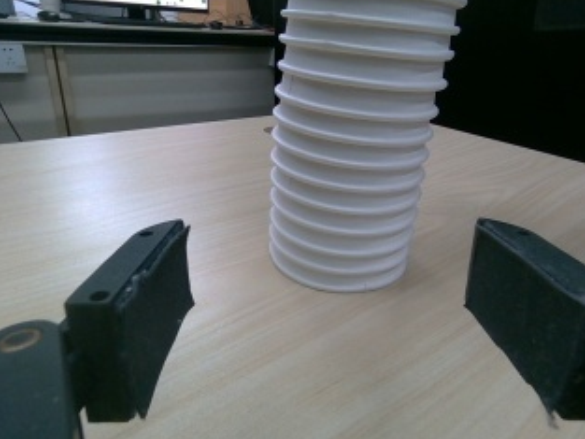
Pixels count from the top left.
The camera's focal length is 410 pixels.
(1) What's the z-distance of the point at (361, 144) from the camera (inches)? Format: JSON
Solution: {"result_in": 7.4}
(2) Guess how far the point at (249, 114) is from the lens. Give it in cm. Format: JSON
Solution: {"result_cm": 185.4}
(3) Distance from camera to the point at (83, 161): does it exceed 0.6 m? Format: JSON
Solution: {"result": false}
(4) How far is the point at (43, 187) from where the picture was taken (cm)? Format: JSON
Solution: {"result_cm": 33.1}
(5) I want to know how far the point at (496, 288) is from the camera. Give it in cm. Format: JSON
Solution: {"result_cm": 9.2}
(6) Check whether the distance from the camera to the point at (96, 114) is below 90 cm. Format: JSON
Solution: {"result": false}
